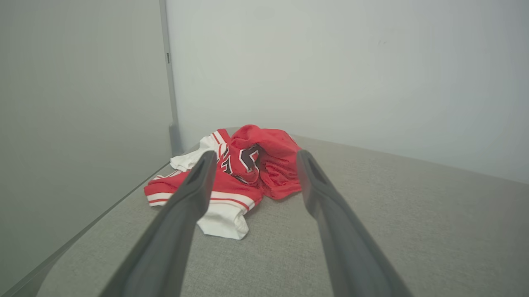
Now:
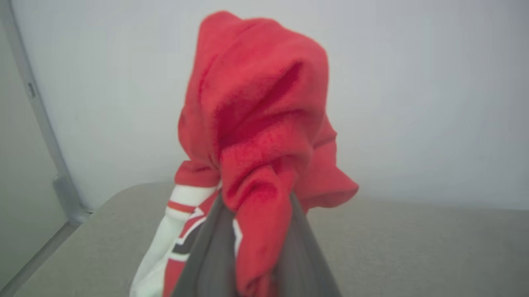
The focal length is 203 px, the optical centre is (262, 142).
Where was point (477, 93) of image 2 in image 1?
out of view
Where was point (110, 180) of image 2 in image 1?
[205, 132]
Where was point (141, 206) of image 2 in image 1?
hidden
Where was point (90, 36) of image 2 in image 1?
[211, 19]
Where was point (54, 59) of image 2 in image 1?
[183, 37]
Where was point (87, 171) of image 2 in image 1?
[190, 124]
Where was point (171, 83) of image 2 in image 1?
[263, 55]
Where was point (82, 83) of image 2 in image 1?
[199, 55]
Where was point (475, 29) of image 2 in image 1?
out of view
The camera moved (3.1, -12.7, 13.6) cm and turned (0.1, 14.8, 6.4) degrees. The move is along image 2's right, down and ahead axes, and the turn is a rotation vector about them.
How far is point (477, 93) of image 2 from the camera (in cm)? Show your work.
In image 1: out of view, so can't triangulate
Depth ≈ 46.0 cm
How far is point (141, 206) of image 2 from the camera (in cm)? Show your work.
In image 1: hidden, so can't triangulate
Depth ≈ 36.9 cm
